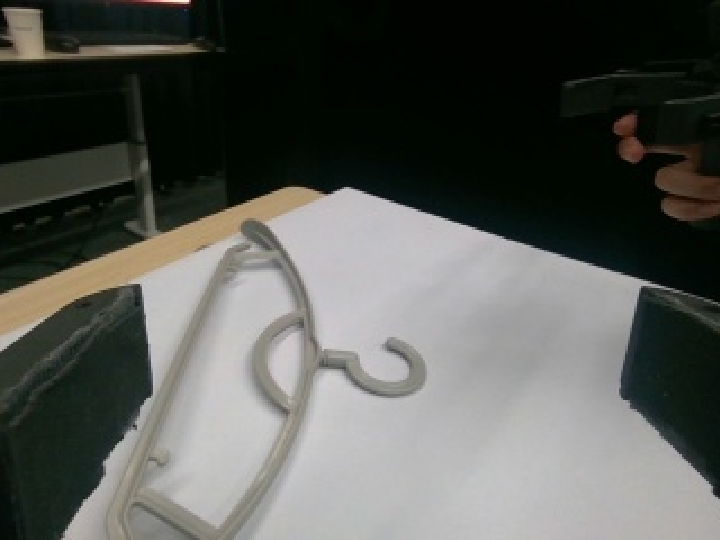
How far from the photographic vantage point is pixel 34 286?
47.0cm

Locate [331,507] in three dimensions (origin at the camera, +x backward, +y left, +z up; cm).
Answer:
(-28.5, 1.7, -13.9)

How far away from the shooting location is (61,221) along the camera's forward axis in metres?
1.98

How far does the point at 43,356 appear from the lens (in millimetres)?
63

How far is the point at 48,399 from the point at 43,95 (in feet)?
6.62

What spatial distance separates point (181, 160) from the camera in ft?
7.88

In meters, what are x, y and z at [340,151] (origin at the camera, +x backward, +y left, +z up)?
(-1.304, 0.052, 0.315)

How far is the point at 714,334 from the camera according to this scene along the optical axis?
75 millimetres

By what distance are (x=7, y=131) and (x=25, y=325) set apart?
5.242ft

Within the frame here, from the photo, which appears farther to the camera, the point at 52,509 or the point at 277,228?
the point at 277,228

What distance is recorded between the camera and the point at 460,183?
1071 millimetres

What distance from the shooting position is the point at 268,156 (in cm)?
153.9

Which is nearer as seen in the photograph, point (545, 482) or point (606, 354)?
point (545, 482)

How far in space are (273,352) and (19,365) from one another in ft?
1.13

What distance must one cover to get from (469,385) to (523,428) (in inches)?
2.01

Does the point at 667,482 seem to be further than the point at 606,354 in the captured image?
No

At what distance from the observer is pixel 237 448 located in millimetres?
311

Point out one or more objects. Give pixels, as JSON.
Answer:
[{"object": "hanger", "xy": [282, 372]}]
